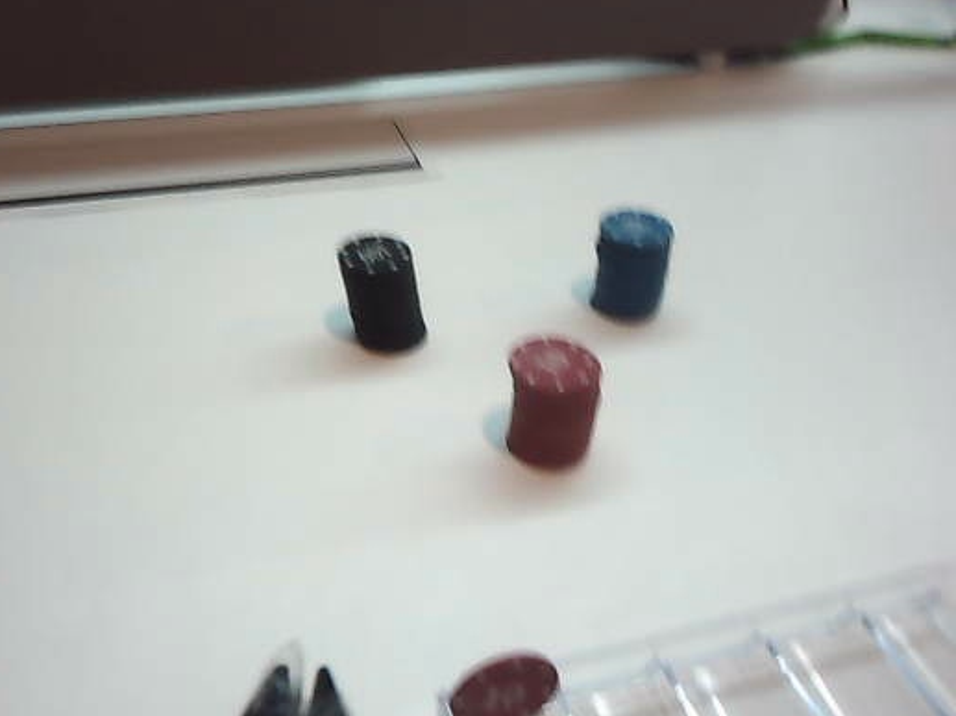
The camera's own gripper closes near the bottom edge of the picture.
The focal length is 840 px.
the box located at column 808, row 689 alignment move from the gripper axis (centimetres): 16.1 right / 16.9 down
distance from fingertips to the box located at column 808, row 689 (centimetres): 27.5
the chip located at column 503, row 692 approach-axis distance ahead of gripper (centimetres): 12.4
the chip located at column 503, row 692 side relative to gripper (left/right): right
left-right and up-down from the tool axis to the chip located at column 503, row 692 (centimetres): 4.8 right / 14.7 down
